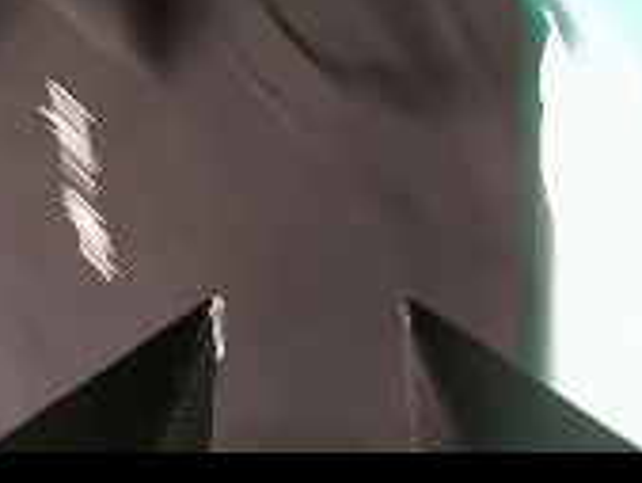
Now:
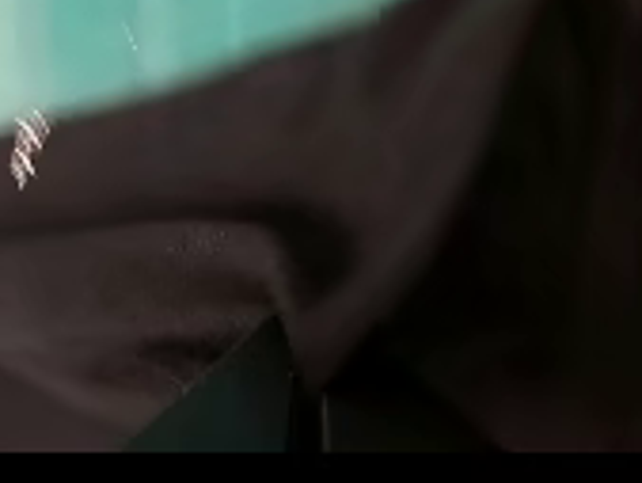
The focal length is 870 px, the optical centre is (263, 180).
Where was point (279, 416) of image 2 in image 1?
on the gripper
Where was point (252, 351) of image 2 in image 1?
on the gripper
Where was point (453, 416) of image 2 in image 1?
on the gripper
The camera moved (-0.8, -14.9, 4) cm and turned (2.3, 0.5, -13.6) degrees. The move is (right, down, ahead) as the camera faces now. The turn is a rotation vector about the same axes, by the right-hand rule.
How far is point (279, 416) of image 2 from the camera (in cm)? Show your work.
In image 1: it moves with the camera, so can't triangulate
Depth ≈ 11.7 cm
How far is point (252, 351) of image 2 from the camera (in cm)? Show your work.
In image 1: it moves with the camera, so can't triangulate
Depth ≈ 13.9 cm
